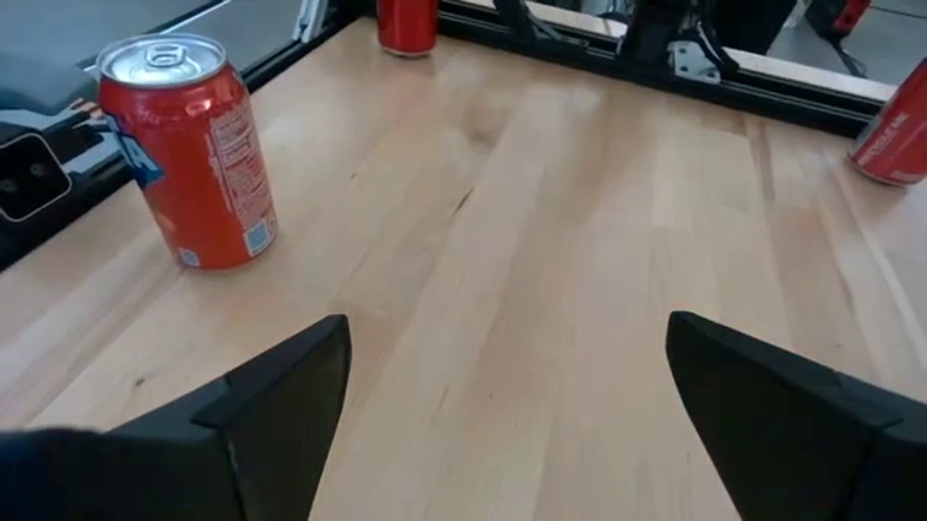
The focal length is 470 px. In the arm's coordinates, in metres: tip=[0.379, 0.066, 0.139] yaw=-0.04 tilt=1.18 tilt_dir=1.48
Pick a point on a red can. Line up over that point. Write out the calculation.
Red can: pixel (190, 152)
Spot straight below the gripper: below the picture
Gap right in the picture ~ -0.134 m
Gap up in the picture ~ 0.129 m
Picture right, in the arm's axes = (cos(yaw), sin(yaw)) = (cos(-0.04), sin(-0.04)) = (0.999, -0.040)
Picture up, in the arm's axes = (-sin(yaw), cos(yaw)) = (0.040, 0.999)
Move = gap right * picture right + gap up * picture up = -0.134 * (0.999, -0.040) + 0.129 * (0.040, 0.999) = (-0.129, 0.134) m
Goal = tip + move = (0.379, 0.066) + (-0.129, 0.134) = (0.250, 0.200) m
Distance to move = sqrt((-0.129)**2 + 0.134**2) = 0.186 m
Lined up already (within 0.02 m)? 0.186 >= 0.02, so no
